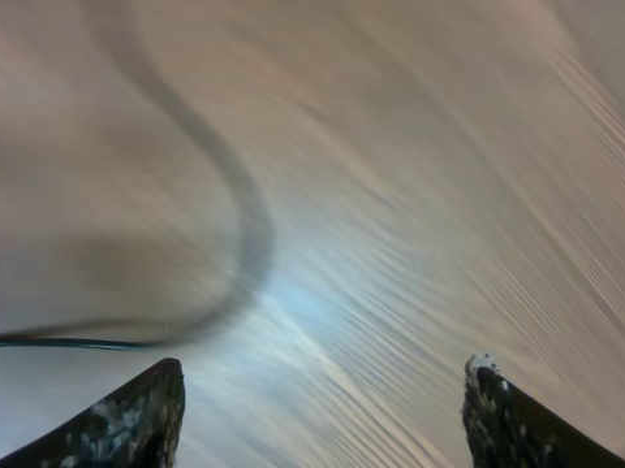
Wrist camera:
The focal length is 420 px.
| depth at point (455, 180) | 34.6 centimetres |
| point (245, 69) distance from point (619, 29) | 36.4 centimetres |
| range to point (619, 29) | 39.1 centimetres |
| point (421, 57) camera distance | 34.3 centimetres |
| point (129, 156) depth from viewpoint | 26.9 centimetres |
